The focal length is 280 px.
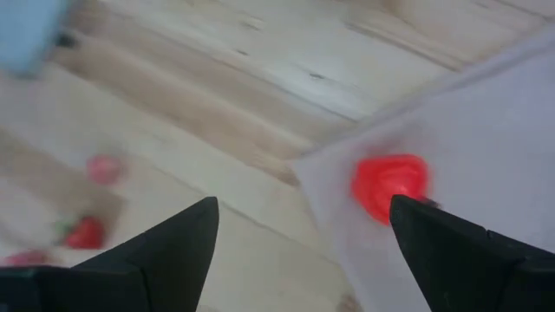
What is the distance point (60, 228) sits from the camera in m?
0.29

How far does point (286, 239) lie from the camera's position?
0.26 m

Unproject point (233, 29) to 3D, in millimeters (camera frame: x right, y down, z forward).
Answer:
(-43, -125, 277)

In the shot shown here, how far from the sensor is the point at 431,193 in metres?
0.24

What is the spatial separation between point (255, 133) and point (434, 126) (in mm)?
158

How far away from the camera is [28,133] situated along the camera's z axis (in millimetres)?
303

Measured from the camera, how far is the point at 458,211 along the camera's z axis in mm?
240

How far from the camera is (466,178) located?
0.24 metres

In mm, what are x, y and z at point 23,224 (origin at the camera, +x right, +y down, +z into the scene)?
(-272, 72, 300)

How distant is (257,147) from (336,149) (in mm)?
73

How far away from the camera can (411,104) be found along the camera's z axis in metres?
0.24

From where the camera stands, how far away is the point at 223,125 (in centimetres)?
27.5

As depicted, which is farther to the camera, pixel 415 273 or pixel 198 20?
pixel 198 20

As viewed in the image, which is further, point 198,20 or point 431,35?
point 198,20

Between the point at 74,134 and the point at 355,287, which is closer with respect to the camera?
the point at 355,287

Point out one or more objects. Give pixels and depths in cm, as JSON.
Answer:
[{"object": "bright red round fruit", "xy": [389, 184], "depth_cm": 20.5}]

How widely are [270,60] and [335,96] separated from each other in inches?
2.82

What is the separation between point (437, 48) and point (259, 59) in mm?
163
